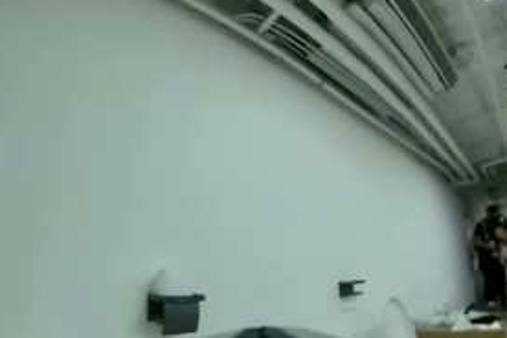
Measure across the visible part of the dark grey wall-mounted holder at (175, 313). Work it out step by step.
Real span ~ 20.3 cm
Edge pixels: (147, 314), (199, 314)
Span in the image = 199 - 147 = 52 px
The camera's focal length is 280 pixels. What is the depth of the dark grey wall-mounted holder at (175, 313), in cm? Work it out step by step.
Distance from the camera = focal length * real span / span in the image = 280 * 20.3 / 52 = 109.3 cm
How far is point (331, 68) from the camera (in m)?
2.16
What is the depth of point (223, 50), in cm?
166.5
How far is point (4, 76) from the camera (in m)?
0.86
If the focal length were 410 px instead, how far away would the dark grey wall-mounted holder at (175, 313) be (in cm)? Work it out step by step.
Distance from the camera = focal length * real span / span in the image = 410 * 20.3 / 52 = 160.1 cm
